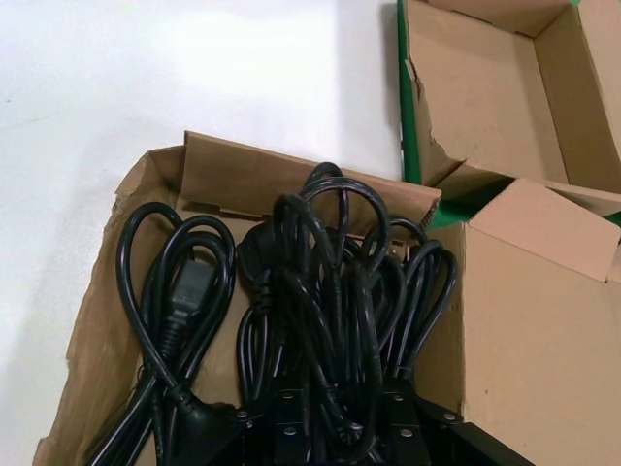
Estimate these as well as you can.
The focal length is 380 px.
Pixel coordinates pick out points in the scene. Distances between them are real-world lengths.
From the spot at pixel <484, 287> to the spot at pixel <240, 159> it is 194 millimetres.
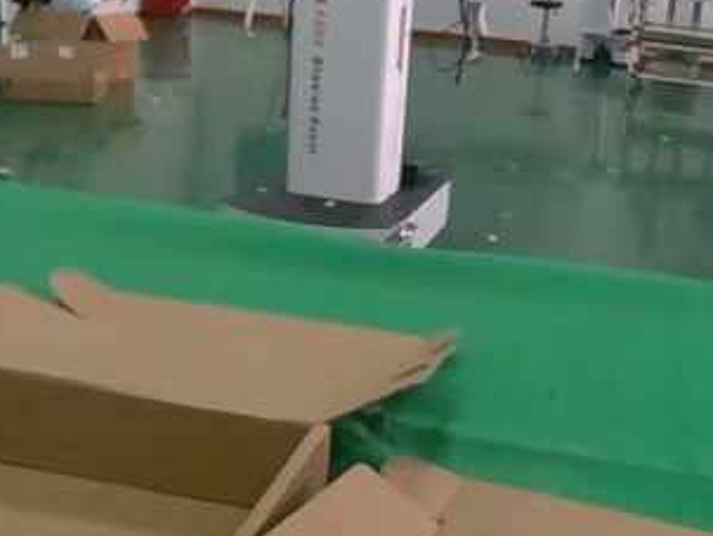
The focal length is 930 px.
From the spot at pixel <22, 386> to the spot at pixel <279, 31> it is 6838 millimetres.
